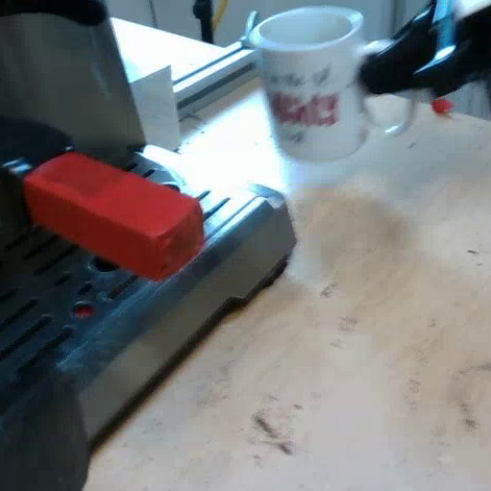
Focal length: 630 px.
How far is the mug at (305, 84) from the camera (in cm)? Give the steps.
Physical size ≈ 7.0 cm
Edge pixels: (263, 87), (357, 81)
Apparent size = √((357 − 263)² + (87 − 81)²) = 94 px
Distance from the camera = focal length × physical size / apparent size = 630 × 7.0 / 94 = 46.9 cm
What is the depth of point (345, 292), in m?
0.425
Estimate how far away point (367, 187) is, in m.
0.530
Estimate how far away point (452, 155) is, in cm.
57.5
